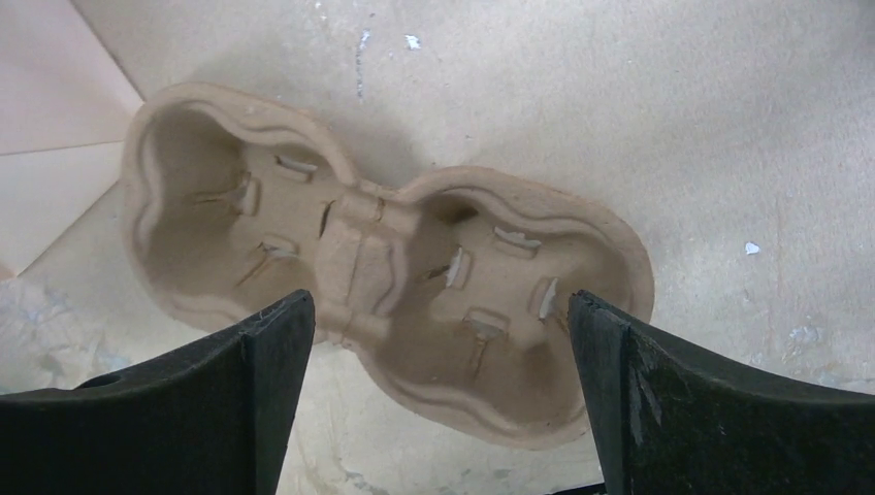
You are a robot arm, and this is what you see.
Compute the distance between the fingertips and the brown cup carrier seen at x=442, y=265. Roughly is fine. Use a full sentence.
=> The Euclidean distance from the gripper fingertips to the brown cup carrier seen at x=442, y=265 is 2 inches.
